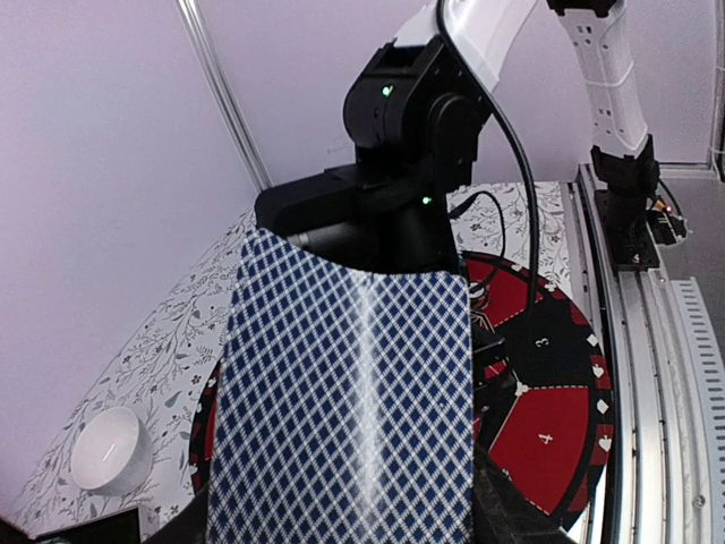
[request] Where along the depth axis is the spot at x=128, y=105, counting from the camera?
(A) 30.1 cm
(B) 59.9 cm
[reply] B
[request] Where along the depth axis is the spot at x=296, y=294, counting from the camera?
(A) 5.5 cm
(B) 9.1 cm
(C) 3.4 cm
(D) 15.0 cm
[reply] B
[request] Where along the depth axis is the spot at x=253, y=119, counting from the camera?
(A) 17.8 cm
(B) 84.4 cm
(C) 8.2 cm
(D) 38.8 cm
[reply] B
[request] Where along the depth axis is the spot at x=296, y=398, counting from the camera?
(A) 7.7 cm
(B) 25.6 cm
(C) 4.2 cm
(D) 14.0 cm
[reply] A
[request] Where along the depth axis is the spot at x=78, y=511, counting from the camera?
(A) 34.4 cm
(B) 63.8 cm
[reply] A
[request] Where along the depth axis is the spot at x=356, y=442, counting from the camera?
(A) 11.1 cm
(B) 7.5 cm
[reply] B
